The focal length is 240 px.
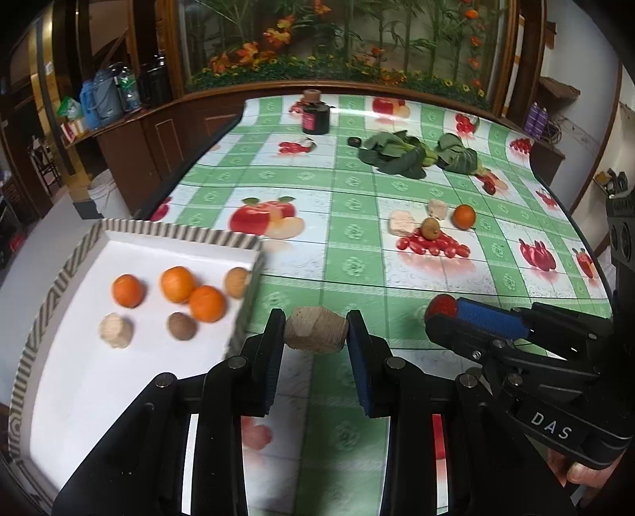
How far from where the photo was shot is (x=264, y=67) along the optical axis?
0.940m

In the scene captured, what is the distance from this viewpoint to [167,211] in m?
0.289

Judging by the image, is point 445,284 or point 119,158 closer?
point 445,284

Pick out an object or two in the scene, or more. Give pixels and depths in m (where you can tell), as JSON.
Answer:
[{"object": "dark jar", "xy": [316, 116], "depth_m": 0.417}, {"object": "white tray", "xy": [79, 381]}, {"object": "kiwi", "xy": [181, 326], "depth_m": 0.167}, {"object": "small dark fruit", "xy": [354, 141], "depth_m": 0.404}]

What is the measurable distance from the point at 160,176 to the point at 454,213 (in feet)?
5.019

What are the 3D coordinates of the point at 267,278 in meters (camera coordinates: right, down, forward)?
(-0.045, 0.018, 0.228)

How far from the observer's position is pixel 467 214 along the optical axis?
0.257 m

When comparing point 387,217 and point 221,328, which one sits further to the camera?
point 387,217

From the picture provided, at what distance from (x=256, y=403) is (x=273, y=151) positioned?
407 mm

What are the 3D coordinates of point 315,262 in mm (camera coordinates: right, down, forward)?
(1, 3, 241)

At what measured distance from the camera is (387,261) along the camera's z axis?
242mm

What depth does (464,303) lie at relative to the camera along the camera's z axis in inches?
5.56

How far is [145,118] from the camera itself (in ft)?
3.007

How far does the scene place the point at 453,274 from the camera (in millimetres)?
231

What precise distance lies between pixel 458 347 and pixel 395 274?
127 millimetres

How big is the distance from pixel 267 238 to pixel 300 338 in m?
0.172

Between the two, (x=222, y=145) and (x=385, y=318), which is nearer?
(x=385, y=318)

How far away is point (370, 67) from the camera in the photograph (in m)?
0.938
